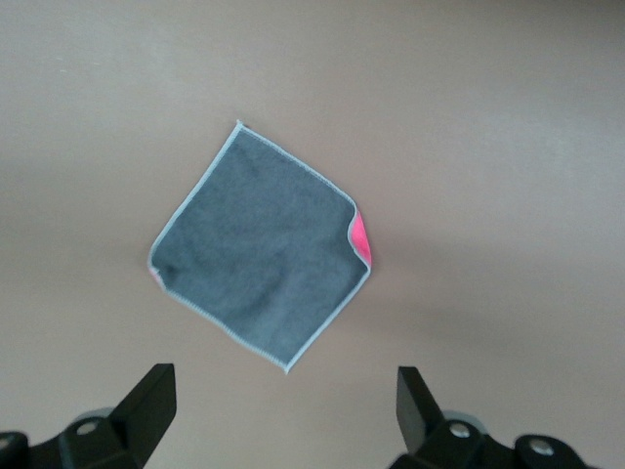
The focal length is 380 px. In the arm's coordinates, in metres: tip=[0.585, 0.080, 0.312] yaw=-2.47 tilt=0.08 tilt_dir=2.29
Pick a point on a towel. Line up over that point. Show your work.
Towel: at (264, 251)
Spot straight below the gripper: (302, 234)
Error right in the picture ≈ -0.048 m
Error up in the picture ≈ -0.022 m
Picture right, in the arm's axes = (cos(yaw), sin(yaw)) = (cos(-2.47), sin(-2.47)) = (-0.783, -0.622)
Picture up, in the arm's axes = (-sin(yaw), cos(yaw)) = (0.622, -0.783)
Move = error right × picture right + error up × picture up = -0.048 × (-0.783, -0.622) + (-0.022) × (0.622, -0.783) = (0.024, 0.047) m
New position = tip + move = (0.585, 0.080) + (0.024, 0.047) = (0.609, 0.127) m
Length of the move = √(0.024² + 0.047²) = 0.053 m
Lined up before the move (within 0.02 m)? 0.053 ≥ 0.02, so no
